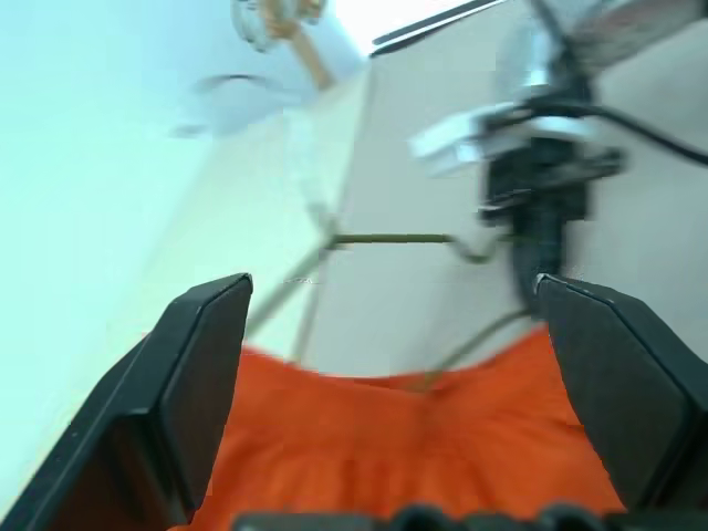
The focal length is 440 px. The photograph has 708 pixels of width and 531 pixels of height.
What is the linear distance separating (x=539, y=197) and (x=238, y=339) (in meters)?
0.241

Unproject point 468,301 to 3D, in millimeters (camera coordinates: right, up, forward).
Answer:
(87, -29, 334)

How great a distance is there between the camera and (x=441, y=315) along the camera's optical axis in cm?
34.0

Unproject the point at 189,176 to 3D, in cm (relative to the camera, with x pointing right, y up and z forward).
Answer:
(-31.6, 16.8, 84.8)

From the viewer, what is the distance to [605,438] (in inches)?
3.07

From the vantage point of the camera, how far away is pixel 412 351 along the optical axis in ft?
1.101

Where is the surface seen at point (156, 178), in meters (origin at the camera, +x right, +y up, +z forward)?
(-0.354, 0.153, 0.788)

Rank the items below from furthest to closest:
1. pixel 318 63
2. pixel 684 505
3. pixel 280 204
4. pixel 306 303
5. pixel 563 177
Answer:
pixel 318 63 → pixel 280 204 → pixel 306 303 → pixel 563 177 → pixel 684 505

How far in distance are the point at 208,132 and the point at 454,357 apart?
30.66 inches

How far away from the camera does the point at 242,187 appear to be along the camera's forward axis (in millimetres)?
714

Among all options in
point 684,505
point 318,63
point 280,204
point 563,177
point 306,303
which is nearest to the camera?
point 684,505

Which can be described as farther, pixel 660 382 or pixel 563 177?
pixel 563 177

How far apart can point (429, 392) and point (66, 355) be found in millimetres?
557

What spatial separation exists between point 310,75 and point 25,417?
2.406ft

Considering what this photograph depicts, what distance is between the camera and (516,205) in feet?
0.952

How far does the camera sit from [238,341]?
0.312 feet

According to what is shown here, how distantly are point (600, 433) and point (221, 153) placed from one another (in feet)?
2.933

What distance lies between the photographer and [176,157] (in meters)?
0.831

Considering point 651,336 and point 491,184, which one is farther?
point 491,184

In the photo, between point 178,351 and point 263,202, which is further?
point 263,202

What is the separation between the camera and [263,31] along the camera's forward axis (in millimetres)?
701

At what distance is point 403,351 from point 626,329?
0.273 m

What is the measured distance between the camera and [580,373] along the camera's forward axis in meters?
0.087
